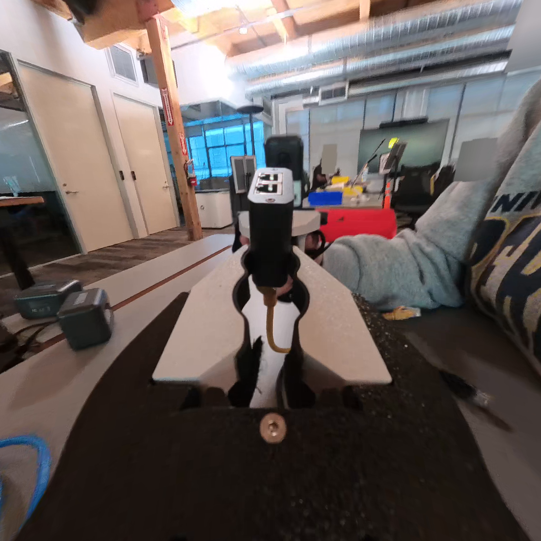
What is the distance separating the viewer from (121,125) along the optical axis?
391.6 cm

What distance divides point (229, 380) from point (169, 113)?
13.698ft

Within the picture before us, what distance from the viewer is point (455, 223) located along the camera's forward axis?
316mm

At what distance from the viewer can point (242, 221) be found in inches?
7.09

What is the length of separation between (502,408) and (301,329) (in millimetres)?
252

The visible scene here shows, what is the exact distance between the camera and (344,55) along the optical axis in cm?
391.1

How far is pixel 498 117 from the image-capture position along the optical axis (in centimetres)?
459.1

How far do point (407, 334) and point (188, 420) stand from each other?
0.323m

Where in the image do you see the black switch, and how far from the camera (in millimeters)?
(270,234), 115 millimeters

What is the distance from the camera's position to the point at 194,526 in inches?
1.48

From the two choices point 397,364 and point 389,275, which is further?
point 389,275

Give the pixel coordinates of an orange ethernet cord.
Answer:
(270, 322)

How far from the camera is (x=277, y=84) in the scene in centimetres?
474.9

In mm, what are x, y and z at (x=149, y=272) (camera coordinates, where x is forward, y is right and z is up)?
(578, -308, -4)

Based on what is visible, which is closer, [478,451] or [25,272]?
[478,451]

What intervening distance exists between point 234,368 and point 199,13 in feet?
12.370

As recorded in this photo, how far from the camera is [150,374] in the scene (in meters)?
0.063

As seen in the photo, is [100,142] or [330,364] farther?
[100,142]

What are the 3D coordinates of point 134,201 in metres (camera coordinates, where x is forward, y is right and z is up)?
(4.208, -2.515, 1.283)
